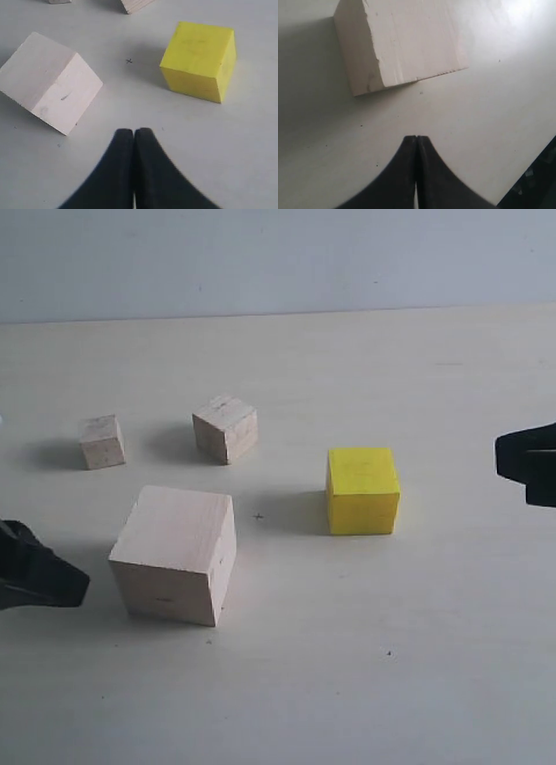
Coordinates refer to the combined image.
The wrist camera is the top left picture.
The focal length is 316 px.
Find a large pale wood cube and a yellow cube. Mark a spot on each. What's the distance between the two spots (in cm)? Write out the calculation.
Large pale wood cube: at (48, 81), depth: about 34.1 cm
Yellow cube: at (201, 59), depth: about 31.5 cm
Gap in the image plane: about 16.0 cm
Depth gap = 34.1 - 31.5 = 2.6 cm
Straight-line distance = sqrt(gap in the image plane^2 + depth gap^2) = sqrt(16.0^2 + 2.6^2) = 16.2 cm
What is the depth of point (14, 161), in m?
0.401
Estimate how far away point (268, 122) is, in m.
0.322
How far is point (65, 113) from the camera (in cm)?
37.6
